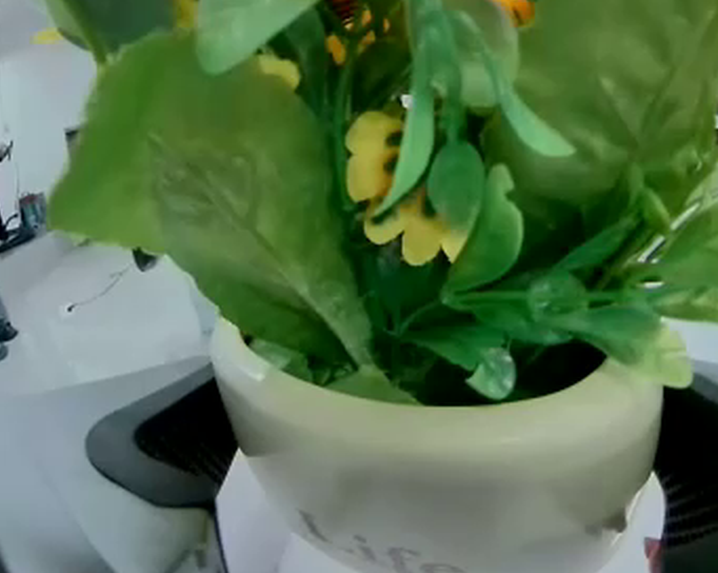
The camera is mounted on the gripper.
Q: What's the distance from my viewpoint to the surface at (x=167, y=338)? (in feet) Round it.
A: approx. 5 ft
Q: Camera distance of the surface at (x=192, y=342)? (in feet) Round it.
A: approx. 5 ft
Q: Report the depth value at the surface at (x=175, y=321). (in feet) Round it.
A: approx. 5 ft
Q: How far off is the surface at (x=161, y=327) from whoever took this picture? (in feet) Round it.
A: approx. 5 ft
